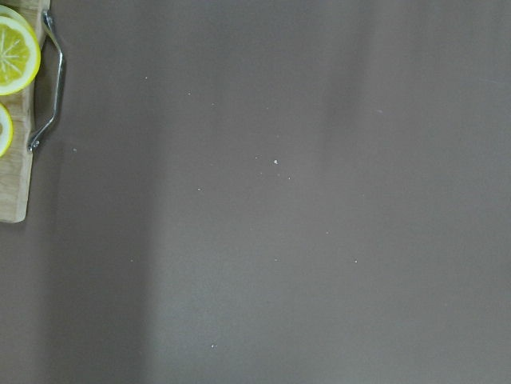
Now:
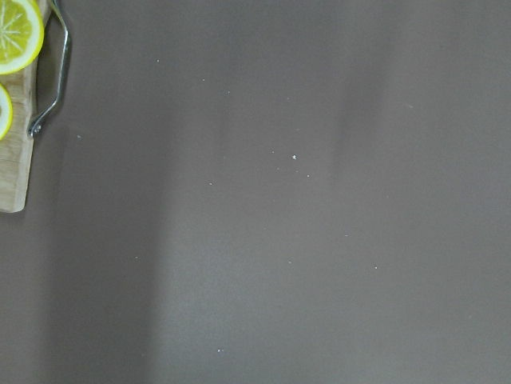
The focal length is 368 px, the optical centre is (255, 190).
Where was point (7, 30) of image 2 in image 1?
[7, 54]
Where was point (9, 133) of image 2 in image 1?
[10, 148]
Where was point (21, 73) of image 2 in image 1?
[20, 93]
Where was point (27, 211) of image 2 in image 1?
[28, 221]
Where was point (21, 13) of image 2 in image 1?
[20, 39]
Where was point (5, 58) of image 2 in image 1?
[5, 80]
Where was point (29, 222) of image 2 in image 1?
[29, 231]
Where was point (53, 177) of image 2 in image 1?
[52, 188]
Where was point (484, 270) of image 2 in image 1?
[457, 260]
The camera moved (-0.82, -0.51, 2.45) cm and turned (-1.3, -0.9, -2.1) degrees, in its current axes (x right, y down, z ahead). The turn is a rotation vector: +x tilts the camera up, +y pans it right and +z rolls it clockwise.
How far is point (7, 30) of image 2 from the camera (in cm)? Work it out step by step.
Match in image 1: (7, 54)
Lens distortion: small
Corrected for the turn = (7, 54) rotated by (1.3, 0.9, 2.1) degrees = (18, 37)
Disparity in x = 18 - 7 = 11 px
Pixels from centre = 18 - 255 = -237 px
Depth = (focal length · move right - pixels from centre · move ahead) / disparity = (368 · (-0.82) - (-237) · 2.45) / 11 = (-301.76 - (-580.65)) / 11 = 278.89 / 11 = 25.4 cm
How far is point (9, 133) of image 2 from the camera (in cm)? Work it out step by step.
Match in image 1: (10, 148)
Lens distortion: small
Corrected for the turn = (10, 148) rotated by (1.3, 0.9, 2.1) degrees = (19, 131)
Disparity in x = 19 - 9 = 10 px
Pixels from centre = 19 - 255 = -236 px
Depth = (focal length · move right - pixels from centre · move ahead) / disparity = (368 · (-0.82) - (-236) · 2.45) / 10 = (-301.76 - (-578.2)) / 10 = 276.44 / 10 = 27.6 cm
